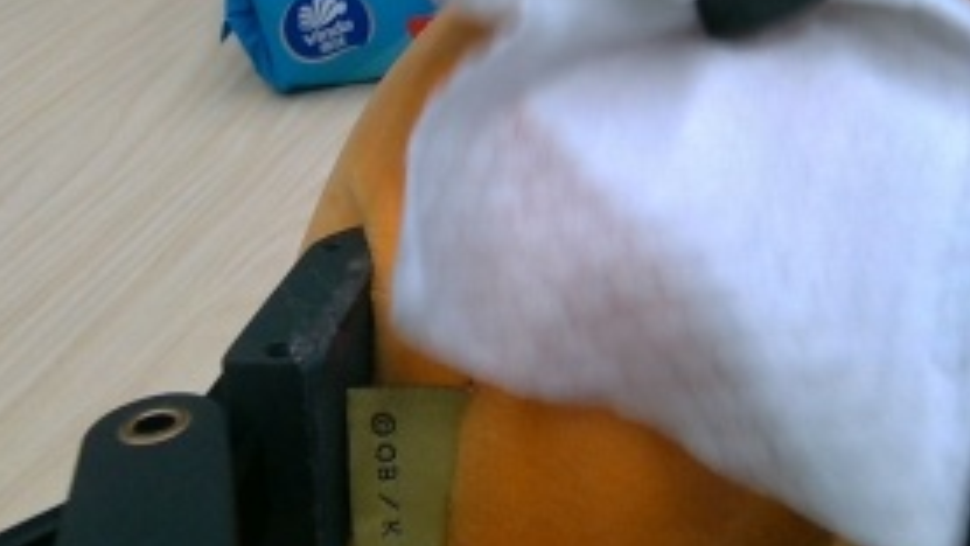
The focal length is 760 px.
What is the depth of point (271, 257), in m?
0.255
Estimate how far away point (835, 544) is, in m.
0.074
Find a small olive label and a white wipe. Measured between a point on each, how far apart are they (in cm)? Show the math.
Small olive label: at (400, 477), depth ≈ 7.8 cm
White wipe: at (709, 239), depth ≈ 7.7 cm
Difference in the image plane ≈ 4.0 cm
Depth difference = 7.8 − 7.7 = 0.1 cm
Total distance = √(difference in the image plane² + depth difference²) = √(4.0² + 0.1²) = 4.0 cm
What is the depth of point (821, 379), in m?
0.077
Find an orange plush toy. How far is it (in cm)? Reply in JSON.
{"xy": [569, 540], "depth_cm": 7.3}
